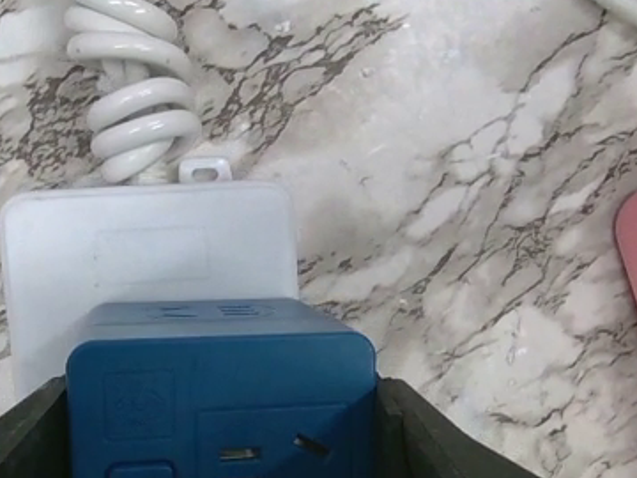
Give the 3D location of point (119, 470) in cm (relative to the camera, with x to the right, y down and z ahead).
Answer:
(-3.7, 4.3, 12.2)

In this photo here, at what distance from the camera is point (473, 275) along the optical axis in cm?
23.5

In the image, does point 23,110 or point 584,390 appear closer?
point 23,110

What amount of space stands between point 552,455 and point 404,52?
146 mm

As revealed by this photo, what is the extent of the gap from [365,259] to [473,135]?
5.4 centimetres

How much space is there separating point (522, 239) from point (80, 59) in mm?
151

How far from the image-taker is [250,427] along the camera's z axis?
12.8 centimetres

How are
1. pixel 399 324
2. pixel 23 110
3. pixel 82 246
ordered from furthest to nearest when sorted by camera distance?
pixel 399 324 > pixel 23 110 > pixel 82 246

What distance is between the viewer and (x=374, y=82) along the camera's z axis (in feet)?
0.740

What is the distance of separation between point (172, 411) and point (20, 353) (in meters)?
0.070

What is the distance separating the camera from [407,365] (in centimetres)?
23.0

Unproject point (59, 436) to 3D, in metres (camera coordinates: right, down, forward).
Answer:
(-0.047, 0.036, 0.119)

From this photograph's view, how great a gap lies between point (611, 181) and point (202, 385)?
175 mm

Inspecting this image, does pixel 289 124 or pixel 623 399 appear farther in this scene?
pixel 623 399

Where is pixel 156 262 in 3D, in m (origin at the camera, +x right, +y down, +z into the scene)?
(-0.043, 0.006, 0.182)

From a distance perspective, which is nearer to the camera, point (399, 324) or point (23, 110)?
point (23, 110)

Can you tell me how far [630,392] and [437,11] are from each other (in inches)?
5.78

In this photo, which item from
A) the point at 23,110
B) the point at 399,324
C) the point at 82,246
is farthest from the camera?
the point at 399,324

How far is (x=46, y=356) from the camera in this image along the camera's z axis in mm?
175

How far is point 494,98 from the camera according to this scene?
0.235 metres

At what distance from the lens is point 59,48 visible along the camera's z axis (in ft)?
0.668

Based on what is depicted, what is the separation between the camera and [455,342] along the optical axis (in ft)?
0.767

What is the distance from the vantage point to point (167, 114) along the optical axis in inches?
7.84
